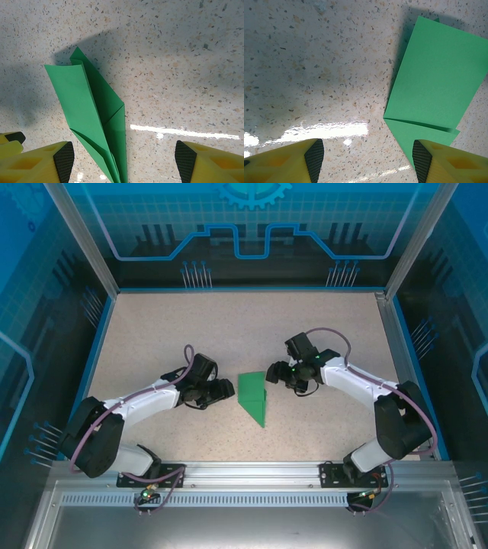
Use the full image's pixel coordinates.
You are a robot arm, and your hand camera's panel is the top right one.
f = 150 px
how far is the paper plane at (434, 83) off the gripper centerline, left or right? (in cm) Measured left/right from the fingertips, the paper plane at (434, 83) sits 7 cm to the right.
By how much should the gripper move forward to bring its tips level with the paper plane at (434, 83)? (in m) Only counting the approach direction, the paper plane at (434, 83) is forward of the fingertip plane by 0.07 m.
